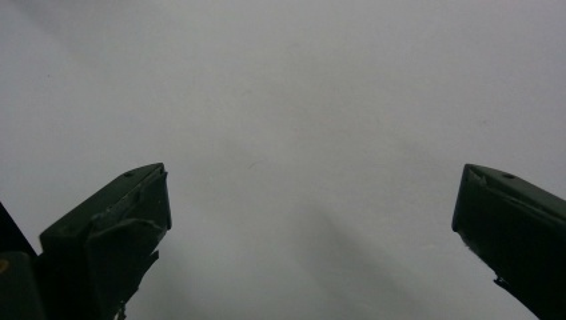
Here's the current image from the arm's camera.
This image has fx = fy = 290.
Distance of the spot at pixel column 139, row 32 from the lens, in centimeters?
20.9 cm.
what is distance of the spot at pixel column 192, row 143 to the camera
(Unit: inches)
6.7 in.
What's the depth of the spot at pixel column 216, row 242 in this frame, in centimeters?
14.6 cm.
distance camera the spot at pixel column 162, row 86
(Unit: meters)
0.188 m.
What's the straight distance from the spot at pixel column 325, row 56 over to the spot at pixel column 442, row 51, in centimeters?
7.8 cm.
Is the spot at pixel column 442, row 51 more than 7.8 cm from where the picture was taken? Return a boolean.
True
